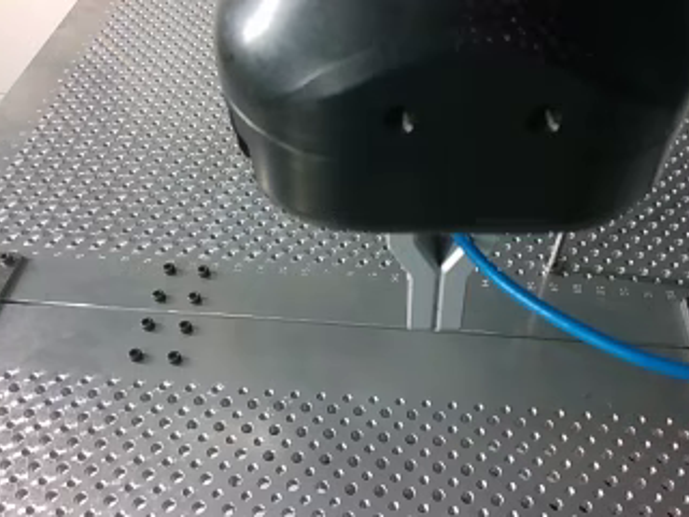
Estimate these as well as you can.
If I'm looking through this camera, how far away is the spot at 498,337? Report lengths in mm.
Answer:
The camera is 527 mm from the spot at 498,337.
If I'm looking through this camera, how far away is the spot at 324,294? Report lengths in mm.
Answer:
The camera is 563 mm from the spot at 324,294.
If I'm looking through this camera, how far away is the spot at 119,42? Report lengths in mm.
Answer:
The camera is 846 mm from the spot at 119,42.
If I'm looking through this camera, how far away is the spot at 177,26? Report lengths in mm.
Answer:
The camera is 869 mm from the spot at 177,26.
